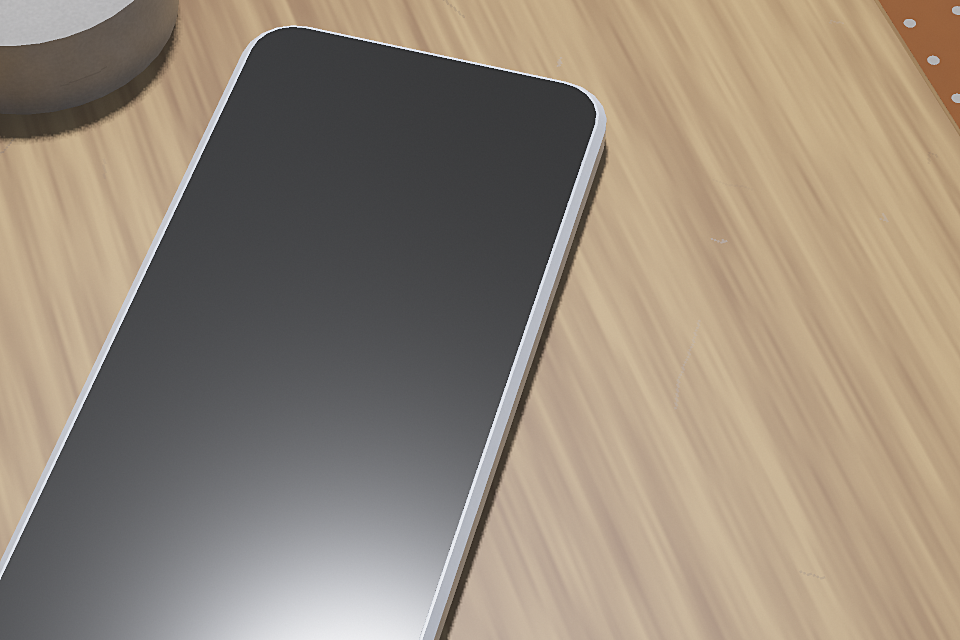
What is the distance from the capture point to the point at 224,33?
45.4 centimetres

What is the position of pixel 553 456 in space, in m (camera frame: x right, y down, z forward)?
(0.013, 0.024, 0.395)

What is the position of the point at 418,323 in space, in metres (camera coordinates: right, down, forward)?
(-0.011, 0.001, 0.401)

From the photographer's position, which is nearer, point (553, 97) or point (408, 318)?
point (408, 318)

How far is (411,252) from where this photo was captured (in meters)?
0.411

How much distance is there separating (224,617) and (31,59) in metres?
0.123

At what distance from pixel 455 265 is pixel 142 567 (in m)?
0.080

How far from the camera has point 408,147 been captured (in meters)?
0.426

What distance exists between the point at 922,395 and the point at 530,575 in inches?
3.09

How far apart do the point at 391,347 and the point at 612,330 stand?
41 millimetres

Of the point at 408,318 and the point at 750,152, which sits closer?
the point at 408,318

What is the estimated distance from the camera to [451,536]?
1.231ft

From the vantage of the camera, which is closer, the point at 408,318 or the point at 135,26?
the point at 408,318

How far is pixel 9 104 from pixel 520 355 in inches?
4.56

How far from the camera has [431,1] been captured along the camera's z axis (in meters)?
0.460

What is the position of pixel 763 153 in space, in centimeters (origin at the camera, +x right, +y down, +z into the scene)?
(5.4, -3.2, 43.6)

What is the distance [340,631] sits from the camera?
0.365 m

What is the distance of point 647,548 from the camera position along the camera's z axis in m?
0.384

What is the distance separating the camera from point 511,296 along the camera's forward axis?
1.328 ft

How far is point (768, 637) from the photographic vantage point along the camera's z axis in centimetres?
37.4
